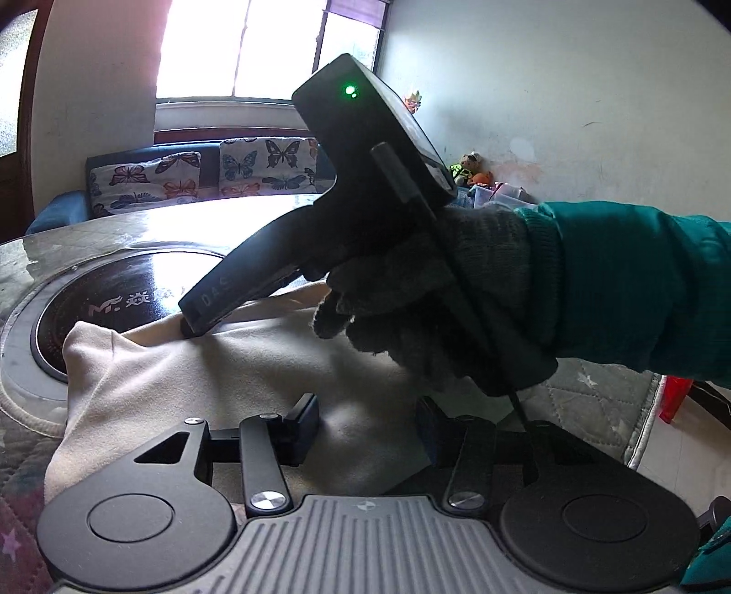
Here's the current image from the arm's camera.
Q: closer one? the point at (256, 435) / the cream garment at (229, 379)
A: The point at (256, 435).
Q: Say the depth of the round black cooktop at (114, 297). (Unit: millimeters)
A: 255 mm.
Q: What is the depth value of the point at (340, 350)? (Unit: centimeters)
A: 20.4 cm.
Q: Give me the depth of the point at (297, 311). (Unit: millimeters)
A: 239 mm.
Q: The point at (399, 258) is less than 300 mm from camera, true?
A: Yes.
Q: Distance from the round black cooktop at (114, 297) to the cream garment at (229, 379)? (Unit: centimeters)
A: 19.5 cm.
